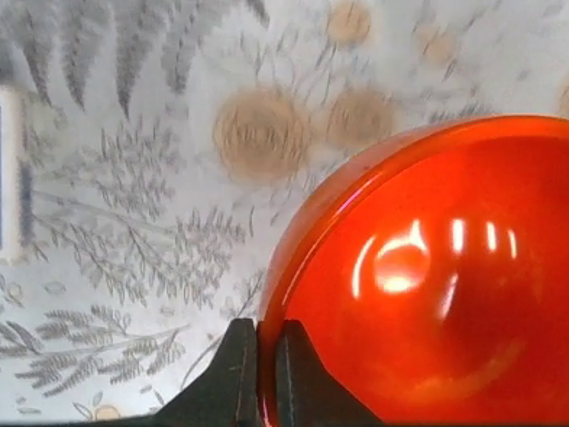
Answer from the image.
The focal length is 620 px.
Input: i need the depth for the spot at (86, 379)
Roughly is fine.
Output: 10 inches
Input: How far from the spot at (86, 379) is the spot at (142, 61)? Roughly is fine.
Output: 5 inches
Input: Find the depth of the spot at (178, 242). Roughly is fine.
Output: 10 inches
